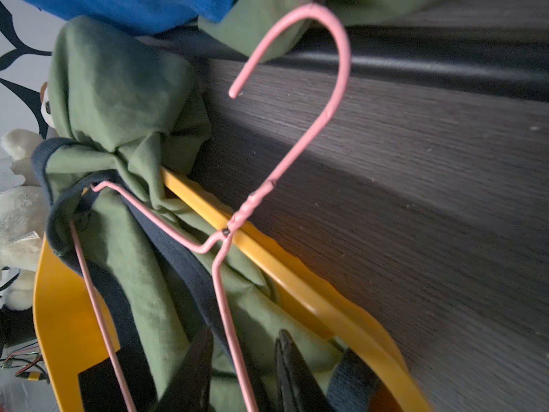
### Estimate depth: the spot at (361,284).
The camera sees the spot at (361,284) at a depth of 150mm.

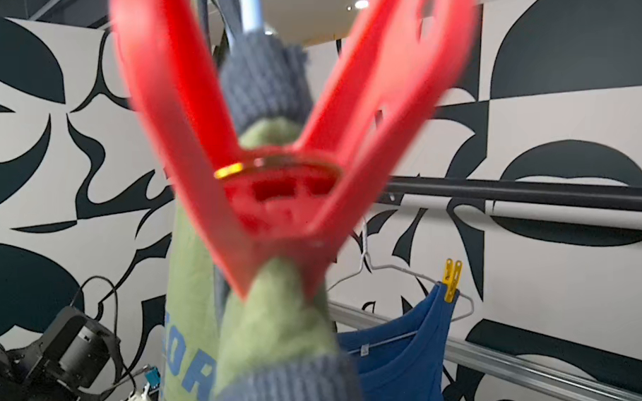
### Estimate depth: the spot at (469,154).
The camera sees the spot at (469,154) at a depth of 788mm.

